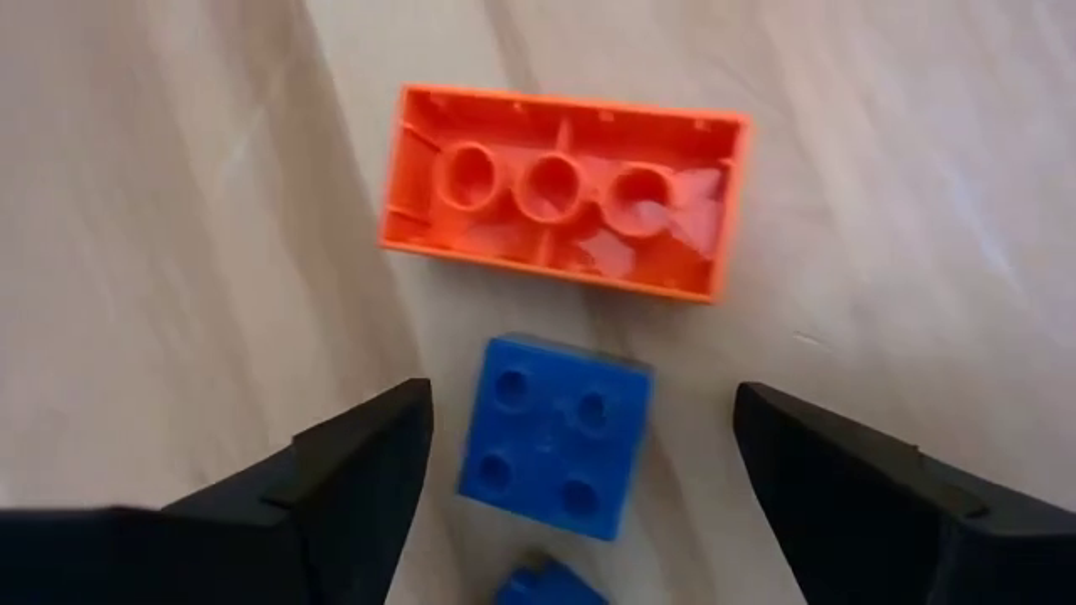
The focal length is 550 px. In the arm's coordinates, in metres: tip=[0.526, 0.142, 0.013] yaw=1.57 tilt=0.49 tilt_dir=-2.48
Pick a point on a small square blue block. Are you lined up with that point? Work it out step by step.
Small square blue block: at (559, 420)
Spot straight below the gripper: (595, 398)
Offset right in the picture ≈ -0.005 m
Offset up in the picture ≈ -0.003 m
Picture right, in the arm's axes = (cos(yaw), sin(yaw)) = (cos(1.57), sin(1.57)) = (0.001, 1.000)
Picture up, in the arm's axes = (-sin(yaw), cos(yaw)) = (-1.000, 0.001)
Move = offset right × picture right + offset up × picture up = -0.005 × (0.001, 1.000) + (-0.003) × (-1.000, 0.001) = (0.003, -0.005) m
New position = tip + move = (0.526, 0.142) + (0.003, -0.005) = (0.529, 0.137) m
Length of the move = √(0.003² + (-0.005)²) = 0.006 m
Lined up (within 0.02 m)? 0.006 < 0.02, so yes
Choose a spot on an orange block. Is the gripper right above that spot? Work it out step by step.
Orange block: at (562, 187)
Spot straight below the gripper: (595, 398)
Offset right in the picture ≈ -0.004 m
Offset up in the picture ≈ 0.041 m
Picture right, in the arm's axes = (cos(yaw), sin(yaw)) = (cos(1.57), sin(1.57)) = (0.001, 1.000)
Picture up, in the arm's axes = (-sin(yaw), cos(yaw)) = (-1.000, 0.001)
Move = offset right × picture right + offset up × picture up = -0.004 × (0.001, 1.000) + 0.041 × (-1.000, 0.001) = (-0.041, -0.004) m
New position = tip + move = (0.526, 0.142) + (-0.041, -0.004) = (0.485, 0.138) m
Length of the move = √((-0.041)² + (-0.004)²) = 0.041 m
Lined up (within 0.02 m)? 0.041 ≥ 0.02, so no
